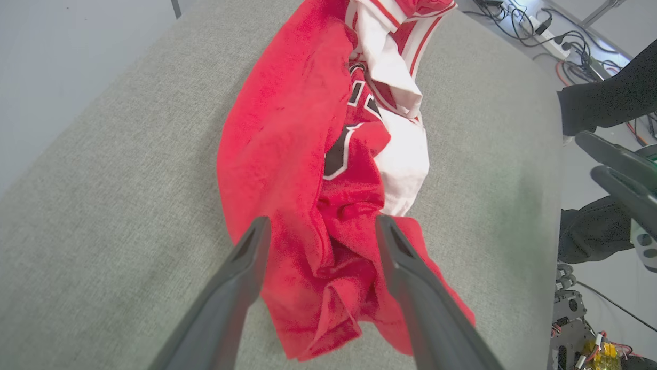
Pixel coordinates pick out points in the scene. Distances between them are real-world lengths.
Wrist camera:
Input: Give me the direct distance from point (140, 262) to point (279, 18).
Output: 289 millimetres
Input: Of point (85, 300) and point (227, 106), which lies nearer to the camera?
Output: point (85, 300)
Input: please estimate depth for point (140, 262)
Output: 181 millimetres
Input: Determine whether point (61, 44) is located at a distance greater than 200 millimetres from the camera.
Output: yes
Input: Find the distance between point (121, 103) and the camera.
Output: 222 millimetres
Input: distance from camera to point (152, 175)?
Output: 206 millimetres
Input: In the actual world, point (152, 175) is how far from point (227, 106)?
Output: 91 millimetres
Input: Please determine how far apart point (121, 103) and point (61, 44) are.
Output: 157 millimetres
